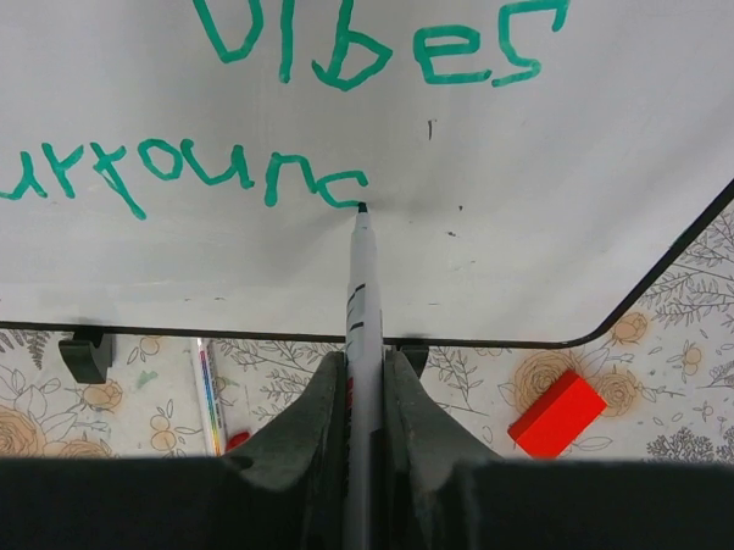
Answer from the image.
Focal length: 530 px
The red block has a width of 2.9 centimetres.
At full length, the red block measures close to 5.0 centimetres.
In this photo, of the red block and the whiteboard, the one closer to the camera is the whiteboard.
